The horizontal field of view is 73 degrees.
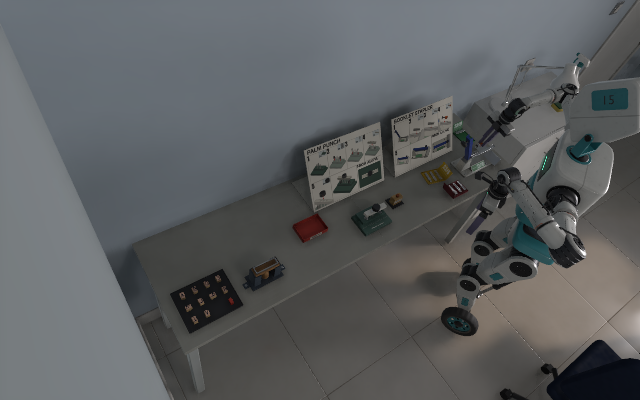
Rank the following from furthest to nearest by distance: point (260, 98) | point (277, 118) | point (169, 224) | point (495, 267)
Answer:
point (495, 267) → point (169, 224) → point (277, 118) → point (260, 98)

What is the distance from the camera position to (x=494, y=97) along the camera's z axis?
2659 millimetres

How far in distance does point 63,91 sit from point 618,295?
3358mm

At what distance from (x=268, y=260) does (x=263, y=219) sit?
0.271 meters

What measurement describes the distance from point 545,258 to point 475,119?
3.443ft

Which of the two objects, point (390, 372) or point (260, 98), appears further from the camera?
point (390, 372)

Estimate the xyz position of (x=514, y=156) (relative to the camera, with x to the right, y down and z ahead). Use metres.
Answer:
(1.131, -0.253, 2.530)

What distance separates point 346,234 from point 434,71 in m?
0.911

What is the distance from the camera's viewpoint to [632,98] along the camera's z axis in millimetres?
1445

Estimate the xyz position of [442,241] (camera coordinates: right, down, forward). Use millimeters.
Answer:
(834, 282, 2960)

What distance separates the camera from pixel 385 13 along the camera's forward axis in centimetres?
159.7

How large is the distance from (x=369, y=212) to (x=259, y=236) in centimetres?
48.6

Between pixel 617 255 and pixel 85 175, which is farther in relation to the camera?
pixel 617 255

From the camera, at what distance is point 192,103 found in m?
1.390

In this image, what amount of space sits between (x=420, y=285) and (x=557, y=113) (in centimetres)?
136.2

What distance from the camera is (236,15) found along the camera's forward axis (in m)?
1.242

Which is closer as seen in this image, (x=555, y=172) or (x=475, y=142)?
(x=555, y=172)

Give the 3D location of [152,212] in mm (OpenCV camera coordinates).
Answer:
(-646, 48, 1679)

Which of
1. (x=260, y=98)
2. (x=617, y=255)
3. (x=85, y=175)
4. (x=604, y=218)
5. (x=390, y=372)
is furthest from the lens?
(x=604, y=218)

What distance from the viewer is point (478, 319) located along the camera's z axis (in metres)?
2.651

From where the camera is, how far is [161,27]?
1.139 m

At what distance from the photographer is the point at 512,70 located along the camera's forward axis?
2630 mm

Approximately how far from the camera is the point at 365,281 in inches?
105.48
